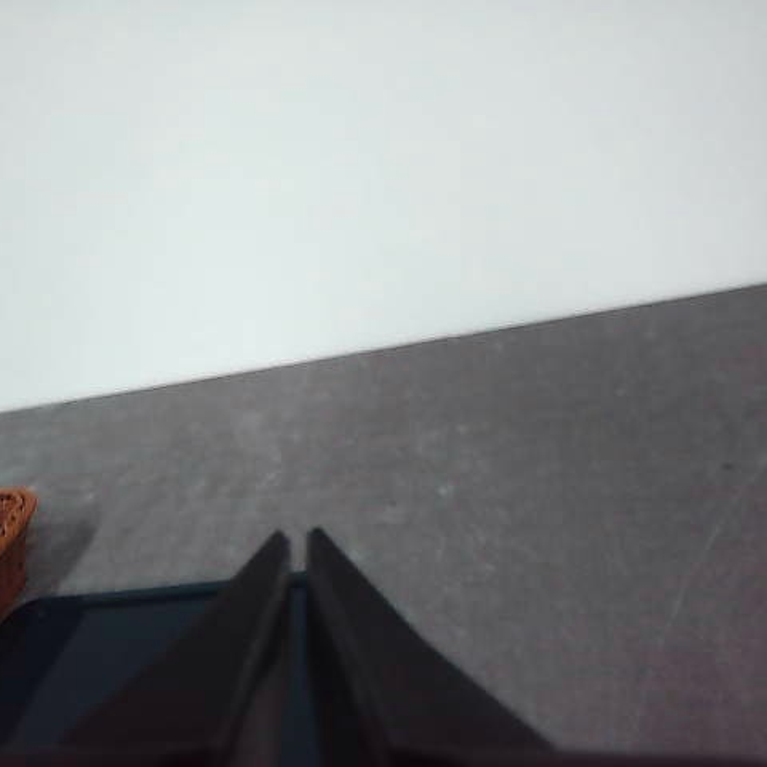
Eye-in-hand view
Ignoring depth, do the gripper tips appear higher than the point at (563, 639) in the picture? Yes.
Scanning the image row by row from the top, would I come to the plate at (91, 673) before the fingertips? No.
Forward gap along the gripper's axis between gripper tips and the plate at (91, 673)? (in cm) Something like 26 centimeters.
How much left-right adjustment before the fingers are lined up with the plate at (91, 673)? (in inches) Looks like 5 inches left.
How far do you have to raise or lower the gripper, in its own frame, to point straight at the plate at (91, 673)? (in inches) Go 11 inches down.
